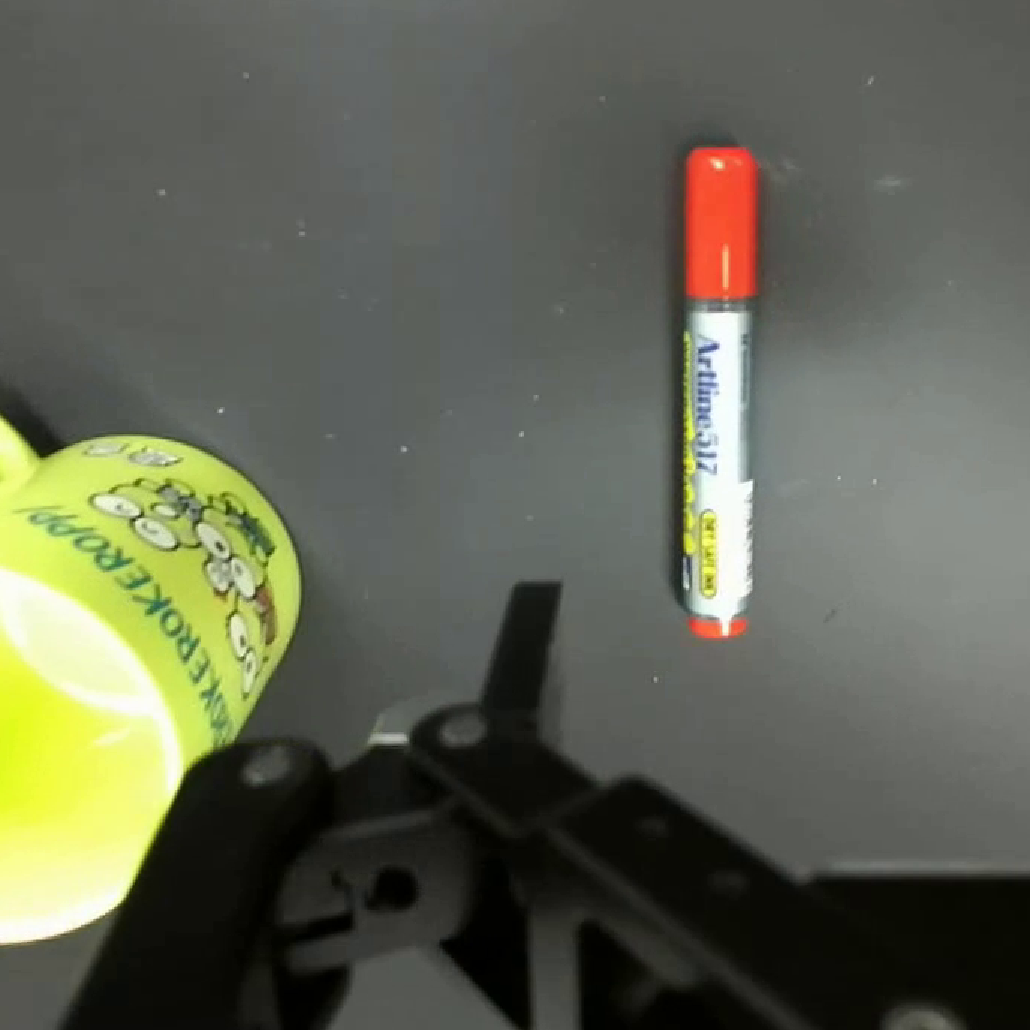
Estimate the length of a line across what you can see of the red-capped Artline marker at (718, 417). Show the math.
Real size: about 13.2 cm
Opposite edges: (716, 637), (722, 147)
Apparent size = sqrt((722 - 716)^2 + (637 - 147)^2) = 490 px
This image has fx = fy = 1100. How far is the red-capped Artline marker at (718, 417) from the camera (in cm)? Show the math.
Distance from the camera = focal length * real size / apparent size = 1100 * 13.2 / 490 = 29.6 cm
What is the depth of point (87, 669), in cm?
30.7
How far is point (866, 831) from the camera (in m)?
0.350
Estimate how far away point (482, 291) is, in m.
0.290
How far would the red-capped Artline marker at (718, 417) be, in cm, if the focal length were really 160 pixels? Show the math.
Distance from the camera = focal length * real size / apparent size = 160 * 13.2 / 490 = 4.3 cm
